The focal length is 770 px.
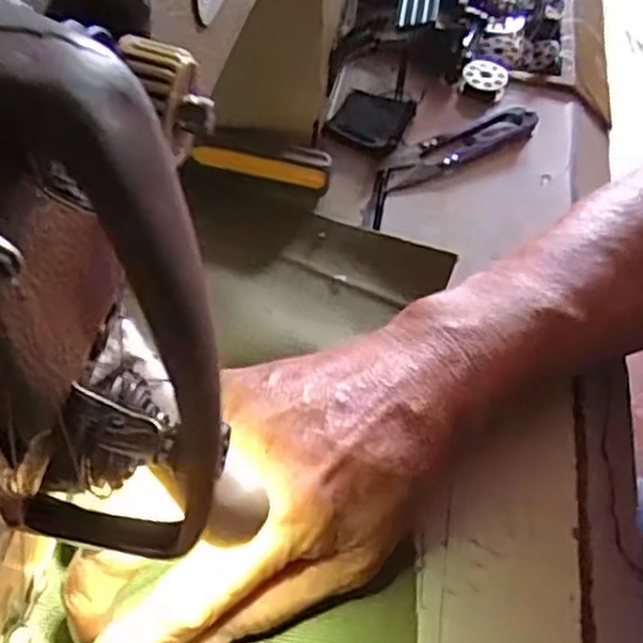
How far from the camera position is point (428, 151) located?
0.402m

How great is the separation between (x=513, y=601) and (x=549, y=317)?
3.97 inches

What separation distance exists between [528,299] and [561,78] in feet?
0.727

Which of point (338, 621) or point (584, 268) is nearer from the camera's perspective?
point (338, 621)

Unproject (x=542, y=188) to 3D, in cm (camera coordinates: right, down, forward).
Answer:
(11.4, -6.9, 40.0)

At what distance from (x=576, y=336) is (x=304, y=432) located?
0.388 ft

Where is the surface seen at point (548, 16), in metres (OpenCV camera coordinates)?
(0.139, -0.187, 0.473)

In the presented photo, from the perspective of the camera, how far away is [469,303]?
0.286 meters

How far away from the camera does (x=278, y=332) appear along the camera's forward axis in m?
0.315

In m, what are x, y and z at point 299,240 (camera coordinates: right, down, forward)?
(-0.010, -0.038, 0.358)

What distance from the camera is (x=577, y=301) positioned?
286 mm

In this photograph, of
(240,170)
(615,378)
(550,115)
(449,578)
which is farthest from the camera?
(550,115)

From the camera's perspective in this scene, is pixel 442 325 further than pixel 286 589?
Yes

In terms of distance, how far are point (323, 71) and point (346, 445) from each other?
0.216 m

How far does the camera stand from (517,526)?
0.286 m

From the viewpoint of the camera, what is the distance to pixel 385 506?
0.237 metres

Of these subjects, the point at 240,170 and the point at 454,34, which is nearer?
the point at 240,170

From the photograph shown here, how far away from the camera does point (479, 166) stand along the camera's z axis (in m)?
0.398

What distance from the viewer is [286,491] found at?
221mm

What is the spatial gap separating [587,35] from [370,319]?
272 millimetres

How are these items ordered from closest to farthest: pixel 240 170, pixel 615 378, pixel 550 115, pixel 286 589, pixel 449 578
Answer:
pixel 286 589 < pixel 449 578 < pixel 615 378 < pixel 240 170 < pixel 550 115

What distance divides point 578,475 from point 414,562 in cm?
7.5

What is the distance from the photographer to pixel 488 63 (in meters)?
0.435
